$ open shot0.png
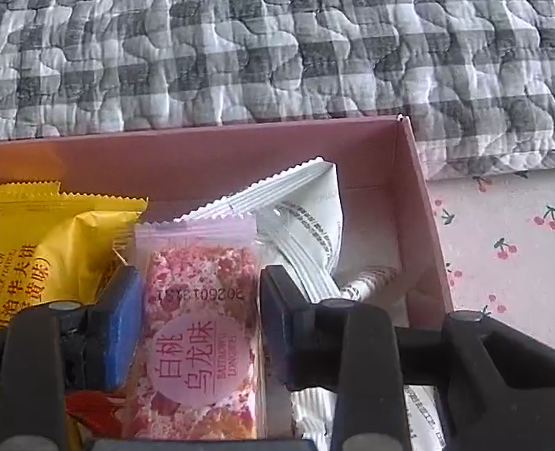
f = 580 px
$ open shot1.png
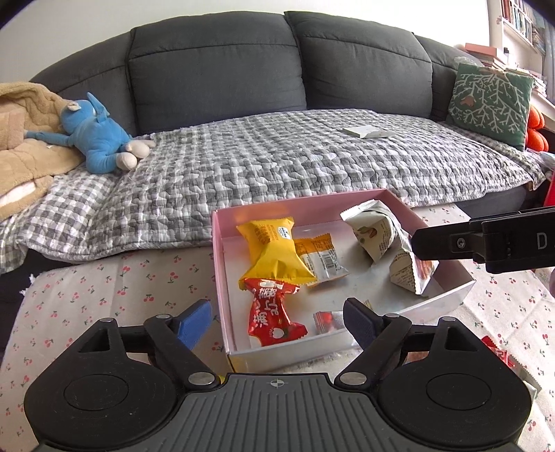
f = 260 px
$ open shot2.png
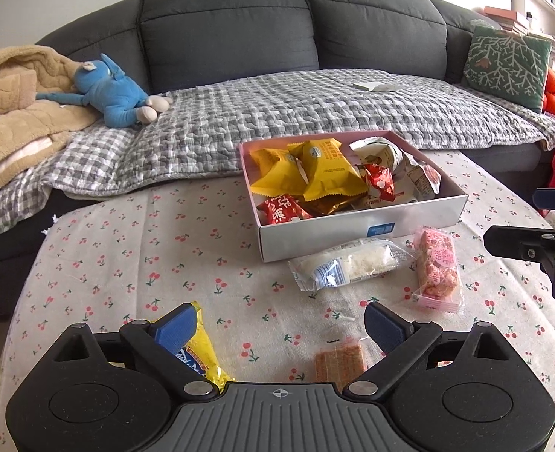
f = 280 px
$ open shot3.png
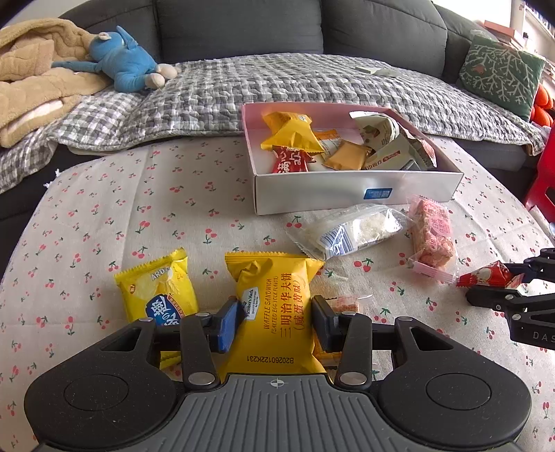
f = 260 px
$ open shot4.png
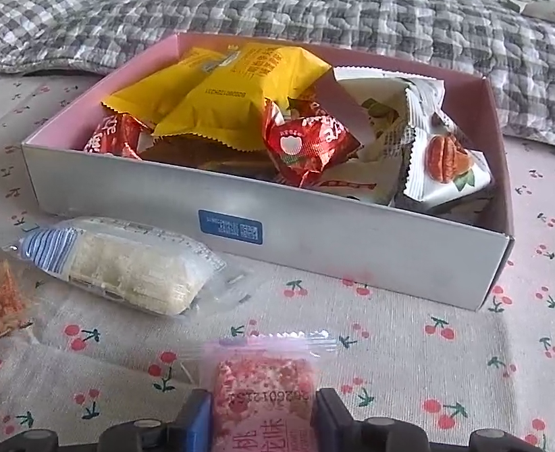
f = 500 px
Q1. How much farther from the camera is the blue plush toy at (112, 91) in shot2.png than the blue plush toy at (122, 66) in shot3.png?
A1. 9.7 cm

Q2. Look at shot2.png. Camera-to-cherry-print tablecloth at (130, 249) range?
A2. 31.0 cm

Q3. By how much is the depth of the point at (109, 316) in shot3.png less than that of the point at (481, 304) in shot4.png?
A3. 4.4 cm

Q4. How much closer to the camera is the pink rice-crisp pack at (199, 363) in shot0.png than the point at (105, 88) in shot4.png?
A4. 18.6 cm

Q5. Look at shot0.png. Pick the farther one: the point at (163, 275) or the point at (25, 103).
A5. the point at (25, 103)

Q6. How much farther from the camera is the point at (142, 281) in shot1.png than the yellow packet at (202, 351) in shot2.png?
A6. 10.5 cm

